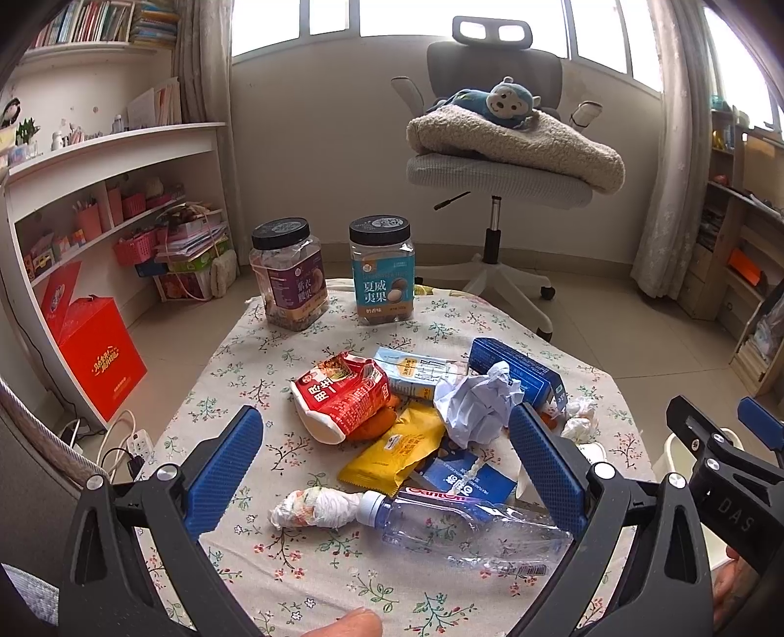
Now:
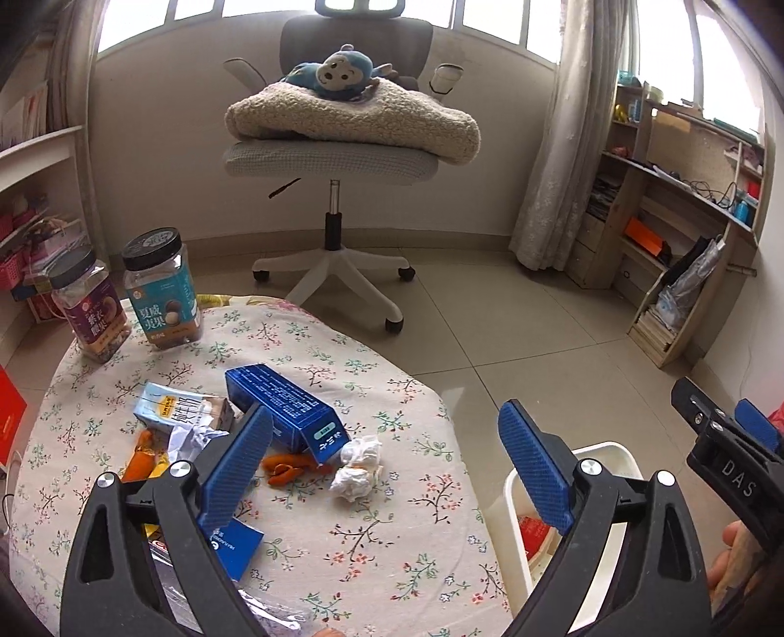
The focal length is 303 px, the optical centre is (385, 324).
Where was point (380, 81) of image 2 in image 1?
[539, 114]
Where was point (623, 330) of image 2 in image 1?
[726, 360]
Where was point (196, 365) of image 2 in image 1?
[416, 340]
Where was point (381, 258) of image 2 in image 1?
[529, 276]
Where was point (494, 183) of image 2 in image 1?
[618, 211]
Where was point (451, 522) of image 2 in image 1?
[636, 468]
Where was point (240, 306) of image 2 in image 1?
[445, 297]
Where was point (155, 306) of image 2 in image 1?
[382, 281]
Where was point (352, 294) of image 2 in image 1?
[502, 307]
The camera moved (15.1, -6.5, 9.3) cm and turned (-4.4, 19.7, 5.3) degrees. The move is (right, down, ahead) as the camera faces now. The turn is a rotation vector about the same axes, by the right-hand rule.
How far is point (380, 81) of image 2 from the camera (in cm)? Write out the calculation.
Match in image 1: (539, 114)
Lens distortion: too large to triangulate
Estimated depth ≈ 52.0 cm
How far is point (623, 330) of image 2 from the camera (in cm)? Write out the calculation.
Match in image 1: (726, 360)
Lens distortion: too large to triangulate
Estimated depth ≈ 106.3 cm
